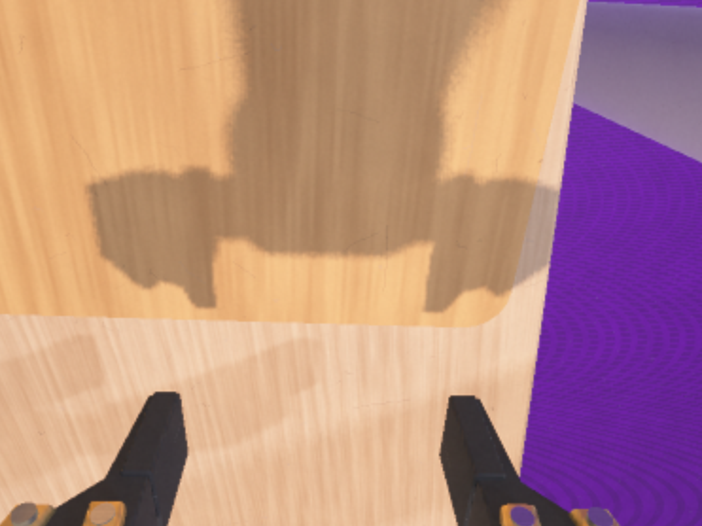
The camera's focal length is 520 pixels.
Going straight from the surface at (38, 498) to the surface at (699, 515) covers 198.9 centimetres.
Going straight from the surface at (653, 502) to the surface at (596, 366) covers 60.0 centimetres.
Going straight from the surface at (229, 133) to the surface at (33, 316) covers 10.1 centimetres.
